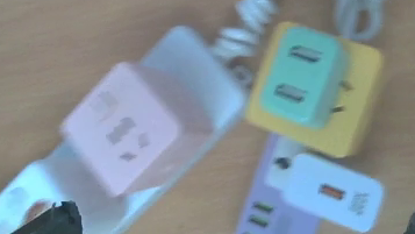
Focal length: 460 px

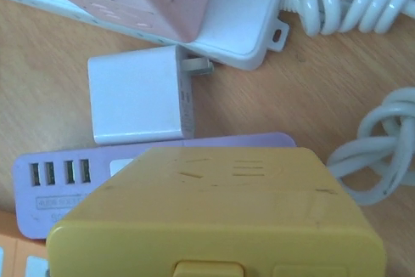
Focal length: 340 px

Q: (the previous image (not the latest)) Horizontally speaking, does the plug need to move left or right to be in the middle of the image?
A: right
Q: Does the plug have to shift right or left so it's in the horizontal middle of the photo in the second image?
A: right
